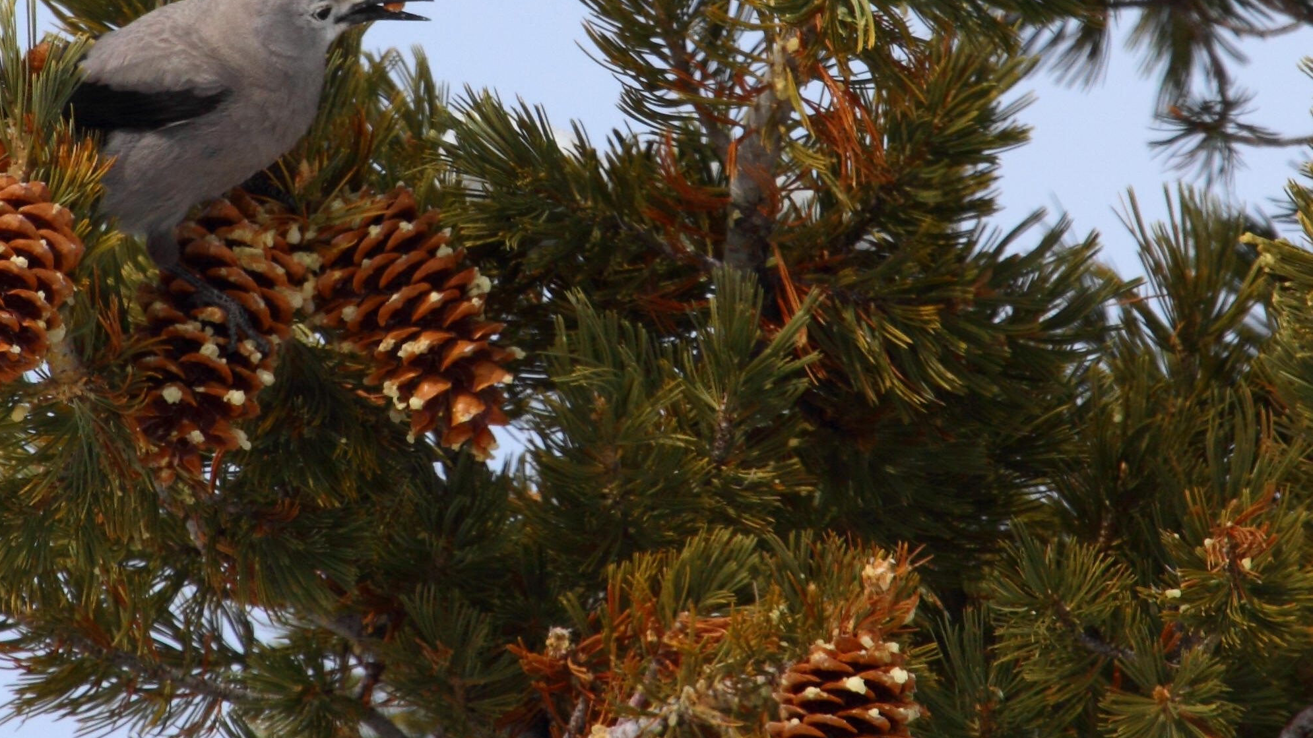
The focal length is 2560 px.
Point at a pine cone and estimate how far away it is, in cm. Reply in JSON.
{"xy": [208, 344], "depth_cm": 112.2}
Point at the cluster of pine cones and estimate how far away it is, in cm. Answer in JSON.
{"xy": [194, 339], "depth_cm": 113.1}
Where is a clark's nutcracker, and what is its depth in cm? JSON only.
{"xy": [194, 95], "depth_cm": 115.7}
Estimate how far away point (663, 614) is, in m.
1.084
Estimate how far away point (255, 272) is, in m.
1.161
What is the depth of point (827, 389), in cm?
126.4
